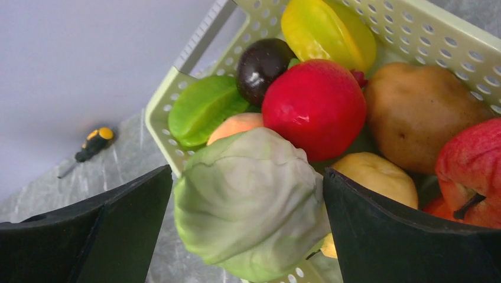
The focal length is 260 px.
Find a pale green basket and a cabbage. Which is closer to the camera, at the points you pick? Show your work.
Pale green basket: at (425, 36), depth ≈ 15.8 cm
Cabbage: at (251, 219), depth ≈ 12.3 cm
Depths: 12.3 < 15.8
Answer: cabbage
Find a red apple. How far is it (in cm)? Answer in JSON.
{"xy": [468, 161], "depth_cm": 11.5}
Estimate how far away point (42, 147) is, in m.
0.444
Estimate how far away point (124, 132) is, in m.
0.411
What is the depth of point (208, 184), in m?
0.127
